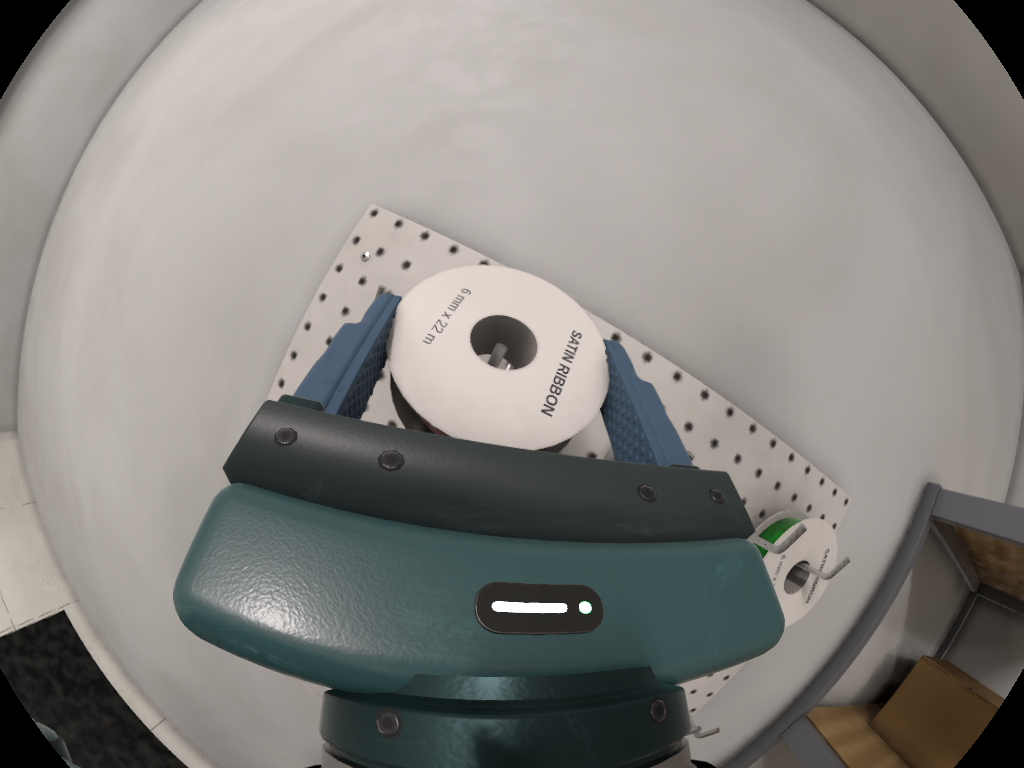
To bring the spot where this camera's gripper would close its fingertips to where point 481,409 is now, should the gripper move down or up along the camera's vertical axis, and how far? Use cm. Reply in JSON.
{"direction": "down", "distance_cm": 2.9}

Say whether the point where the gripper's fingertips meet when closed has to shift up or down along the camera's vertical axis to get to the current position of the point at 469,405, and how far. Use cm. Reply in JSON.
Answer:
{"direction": "down", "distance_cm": 2.8}

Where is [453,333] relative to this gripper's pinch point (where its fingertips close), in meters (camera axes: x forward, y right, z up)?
(-0.019, -0.017, -0.002)

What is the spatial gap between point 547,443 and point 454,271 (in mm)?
86

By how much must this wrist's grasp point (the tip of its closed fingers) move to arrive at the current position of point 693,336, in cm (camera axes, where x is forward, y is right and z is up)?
(9.4, 14.4, 1.6)

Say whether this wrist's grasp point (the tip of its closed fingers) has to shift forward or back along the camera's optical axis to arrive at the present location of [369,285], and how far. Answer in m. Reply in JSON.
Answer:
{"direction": "forward", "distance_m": 0.085}

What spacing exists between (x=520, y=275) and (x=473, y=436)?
8.3 cm

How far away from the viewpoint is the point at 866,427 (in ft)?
0.76

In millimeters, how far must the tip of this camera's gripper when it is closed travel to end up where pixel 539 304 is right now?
22

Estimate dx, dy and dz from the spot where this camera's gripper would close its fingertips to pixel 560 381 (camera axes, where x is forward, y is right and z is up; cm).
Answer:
(-1.9, 2.3, -2.0)

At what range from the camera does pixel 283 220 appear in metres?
0.27

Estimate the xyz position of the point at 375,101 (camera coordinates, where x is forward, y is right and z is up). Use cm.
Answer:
(26.7, -14.3, 29.6)

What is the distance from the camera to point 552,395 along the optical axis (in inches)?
5.05

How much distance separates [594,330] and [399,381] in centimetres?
8.6

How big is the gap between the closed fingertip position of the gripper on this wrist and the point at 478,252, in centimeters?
13.4

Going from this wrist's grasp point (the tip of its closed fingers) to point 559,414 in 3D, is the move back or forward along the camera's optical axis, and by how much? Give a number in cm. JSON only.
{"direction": "back", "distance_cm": 2.6}

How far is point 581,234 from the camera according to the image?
0.827ft

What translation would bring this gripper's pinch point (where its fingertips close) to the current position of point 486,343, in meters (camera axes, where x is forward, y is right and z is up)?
(0.007, -0.007, -0.003)

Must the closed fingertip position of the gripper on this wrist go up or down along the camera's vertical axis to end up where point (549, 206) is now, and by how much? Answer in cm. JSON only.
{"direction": "up", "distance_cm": 11.9}

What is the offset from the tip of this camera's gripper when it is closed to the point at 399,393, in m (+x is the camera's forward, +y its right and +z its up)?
(-0.008, -0.042, -0.025)
